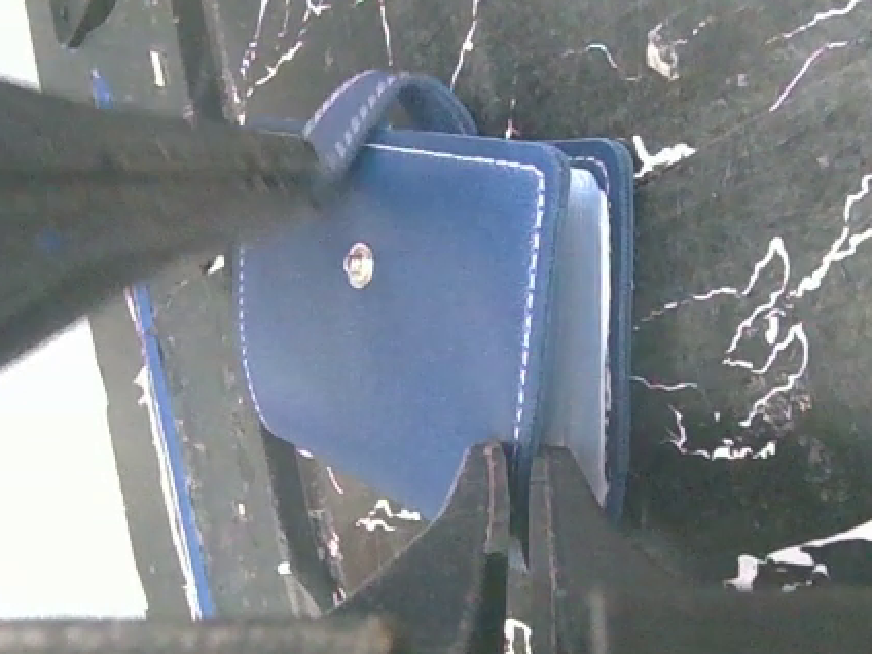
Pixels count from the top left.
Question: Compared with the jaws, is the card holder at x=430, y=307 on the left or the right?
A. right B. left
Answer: B.

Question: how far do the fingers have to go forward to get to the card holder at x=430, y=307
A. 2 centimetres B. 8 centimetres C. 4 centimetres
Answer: A.

